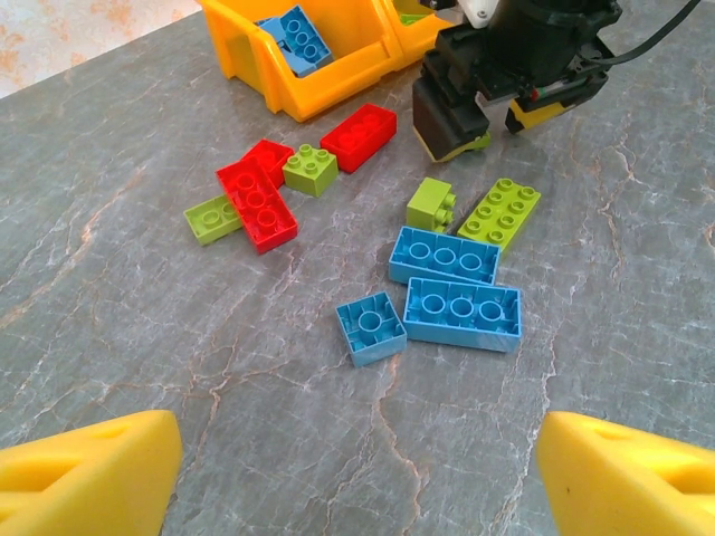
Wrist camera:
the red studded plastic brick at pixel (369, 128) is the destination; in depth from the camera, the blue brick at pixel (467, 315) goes farther
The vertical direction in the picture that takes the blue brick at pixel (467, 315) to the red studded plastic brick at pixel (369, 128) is up.
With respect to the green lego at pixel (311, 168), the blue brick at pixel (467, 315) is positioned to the right in the frame.
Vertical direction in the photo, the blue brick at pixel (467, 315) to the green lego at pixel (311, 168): up.
